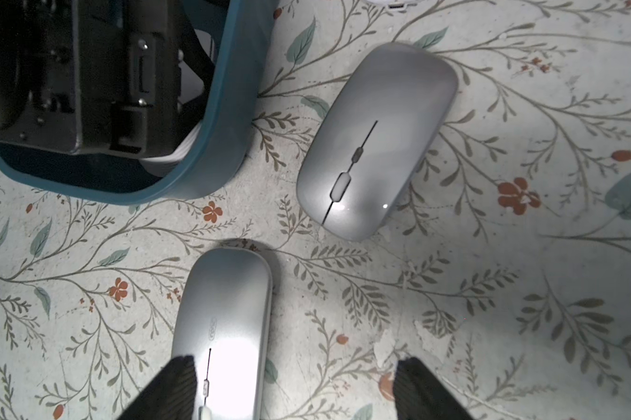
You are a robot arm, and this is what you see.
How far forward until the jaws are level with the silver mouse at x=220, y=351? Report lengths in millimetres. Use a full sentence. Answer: The forward offset of the silver mouse at x=220, y=351 from the gripper's fingertips along the approach axis is 59 mm.
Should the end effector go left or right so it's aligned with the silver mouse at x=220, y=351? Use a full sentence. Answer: Horizontally, the silver mouse at x=220, y=351 is offset from the gripper to the left.
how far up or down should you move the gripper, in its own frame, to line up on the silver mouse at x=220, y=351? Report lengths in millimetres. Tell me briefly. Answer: Move the gripper 64 mm down.
